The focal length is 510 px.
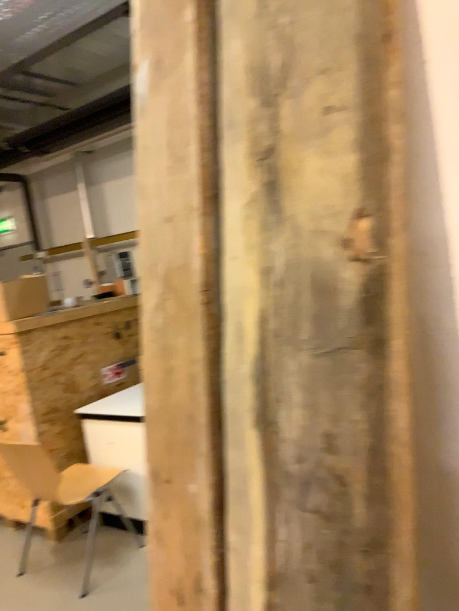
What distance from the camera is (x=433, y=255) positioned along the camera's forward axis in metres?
0.61

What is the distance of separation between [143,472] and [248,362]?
1.36 feet

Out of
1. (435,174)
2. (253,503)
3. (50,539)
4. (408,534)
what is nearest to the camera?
(435,174)

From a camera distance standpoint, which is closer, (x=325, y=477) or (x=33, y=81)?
(x=325, y=477)

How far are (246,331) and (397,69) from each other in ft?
1.38

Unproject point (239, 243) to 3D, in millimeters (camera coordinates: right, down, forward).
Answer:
(15, -78, 717)

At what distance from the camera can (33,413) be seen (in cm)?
315

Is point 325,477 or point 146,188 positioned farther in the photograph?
point 146,188

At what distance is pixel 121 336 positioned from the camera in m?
3.89

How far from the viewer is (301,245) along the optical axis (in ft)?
2.10

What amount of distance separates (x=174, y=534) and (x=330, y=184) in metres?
0.65

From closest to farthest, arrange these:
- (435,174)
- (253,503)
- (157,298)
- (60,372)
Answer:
(435,174) < (253,503) < (157,298) < (60,372)

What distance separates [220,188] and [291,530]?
0.48 metres

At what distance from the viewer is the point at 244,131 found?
2.34ft

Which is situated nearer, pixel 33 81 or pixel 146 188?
pixel 146 188

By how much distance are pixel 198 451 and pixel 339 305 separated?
370mm

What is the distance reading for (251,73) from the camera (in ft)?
2.30

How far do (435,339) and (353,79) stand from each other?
0.34 metres

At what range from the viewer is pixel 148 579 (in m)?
0.99

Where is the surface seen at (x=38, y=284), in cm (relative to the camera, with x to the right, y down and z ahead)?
(-125, -10, 337)

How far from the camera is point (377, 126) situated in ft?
2.15

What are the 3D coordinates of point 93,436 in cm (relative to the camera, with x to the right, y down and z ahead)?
(-83, 85, 313)

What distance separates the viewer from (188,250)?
0.84m
